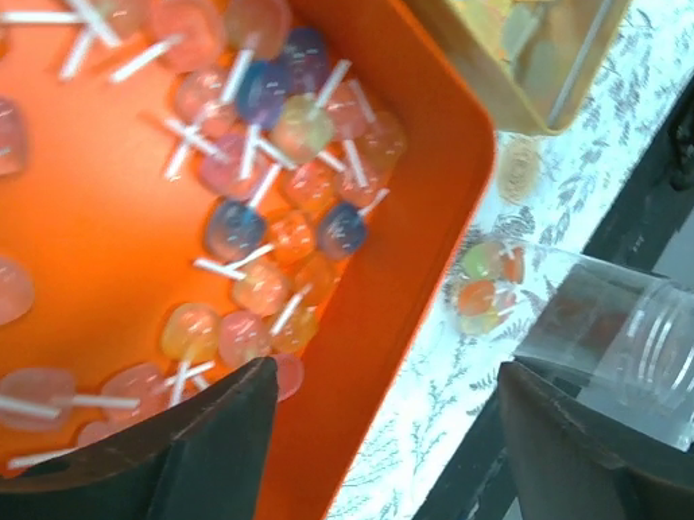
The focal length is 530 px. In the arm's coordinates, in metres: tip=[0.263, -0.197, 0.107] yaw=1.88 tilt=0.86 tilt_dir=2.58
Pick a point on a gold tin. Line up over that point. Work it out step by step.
Gold tin: pixel (577, 14)
Spot straight below the gripper: (243, 294)
Error right in the image ≈ 0.177 m
Error up in the image ≈ 0.114 m
Image right, in the arm's axes = (cos(yaw), sin(yaw)) = (cos(1.88), sin(1.88)) = (-0.304, 0.953)
Image up, in the arm's axes = (-sin(yaw), cos(yaw)) = (-0.953, -0.304)
Move = error right * image right + error up * image up = 0.177 * (-0.304, 0.953) + 0.114 * (-0.953, -0.304) = (-0.162, 0.134) m
New position = tip + move = (0.263, -0.197) + (-0.162, 0.134) = (0.101, -0.063) m
Distance to move = sqrt((-0.162)^2 + 0.134^2) = 0.210 m
Lined up before moving (within 0.02 m)? 0.210 >= 0.02, so no
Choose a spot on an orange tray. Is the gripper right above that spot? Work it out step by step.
Orange tray: pixel (107, 235)
Spot straight below the gripper: (243, 294)
Error right in the image ≈ -0.045 m
Error up in the image ≈ 0.030 m
Image right, in the arm's axes = (cos(yaw), sin(yaw)) = (cos(1.88), sin(1.88)) = (-0.304, 0.953)
Image up, in the arm's axes = (-sin(yaw), cos(yaw)) = (-0.953, -0.304)
Move = error right * image right + error up * image up = -0.045 * (-0.304, 0.953) + 0.030 * (-0.953, -0.304) = (-0.015, -0.052) m
New position = tip + move = (0.263, -0.197) + (-0.015, -0.052) = (0.248, -0.249) m
Distance to move = sqrt((-0.015)^2 + (-0.052)^2) = 0.054 m
Lined up (within 0.02 m)? 0.054 >= 0.02, so no
